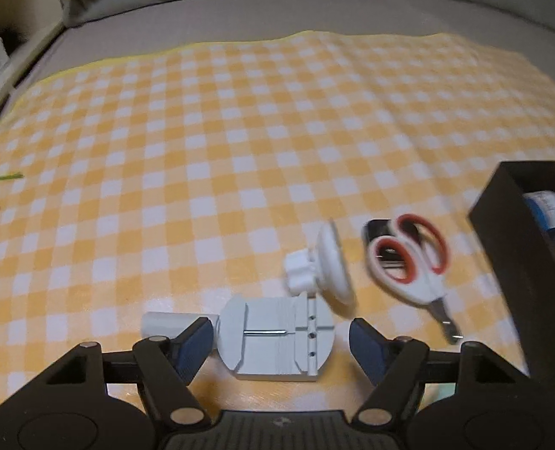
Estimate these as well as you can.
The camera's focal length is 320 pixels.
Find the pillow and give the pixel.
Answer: not in the image
